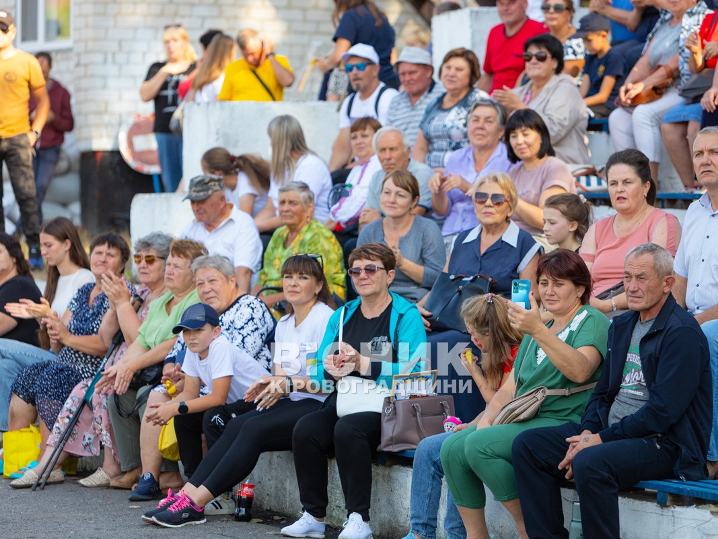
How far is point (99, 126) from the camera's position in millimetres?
31678

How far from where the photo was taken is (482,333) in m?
10.6

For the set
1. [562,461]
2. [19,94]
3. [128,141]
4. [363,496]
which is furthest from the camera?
[128,141]

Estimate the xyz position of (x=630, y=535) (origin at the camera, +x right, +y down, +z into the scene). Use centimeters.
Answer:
(109, 107, 893)

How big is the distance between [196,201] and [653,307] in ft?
25.0

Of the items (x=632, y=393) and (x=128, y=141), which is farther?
(x=128, y=141)

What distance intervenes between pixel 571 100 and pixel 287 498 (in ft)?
15.0

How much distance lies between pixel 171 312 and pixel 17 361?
201 centimetres

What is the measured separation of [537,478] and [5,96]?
13.2 m

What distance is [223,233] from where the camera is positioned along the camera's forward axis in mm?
16303

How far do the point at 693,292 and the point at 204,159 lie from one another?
26.3 feet

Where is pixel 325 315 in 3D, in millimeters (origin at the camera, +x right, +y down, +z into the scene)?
(-190, 260, 12509)

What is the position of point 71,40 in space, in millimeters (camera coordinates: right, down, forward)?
(-4212, -3349, 32493)

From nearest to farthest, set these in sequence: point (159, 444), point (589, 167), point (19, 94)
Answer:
point (159, 444) < point (589, 167) < point (19, 94)

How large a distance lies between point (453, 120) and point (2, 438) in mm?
4013

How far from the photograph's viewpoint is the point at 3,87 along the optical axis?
21270 millimetres

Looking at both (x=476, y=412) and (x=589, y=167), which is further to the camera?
(x=589, y=167)

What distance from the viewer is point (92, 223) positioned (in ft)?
82.8

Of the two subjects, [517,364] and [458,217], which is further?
[458,217]

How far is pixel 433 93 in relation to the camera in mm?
17513

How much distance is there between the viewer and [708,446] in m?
9.12

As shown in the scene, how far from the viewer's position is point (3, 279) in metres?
16.6

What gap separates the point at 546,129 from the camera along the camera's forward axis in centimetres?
1427
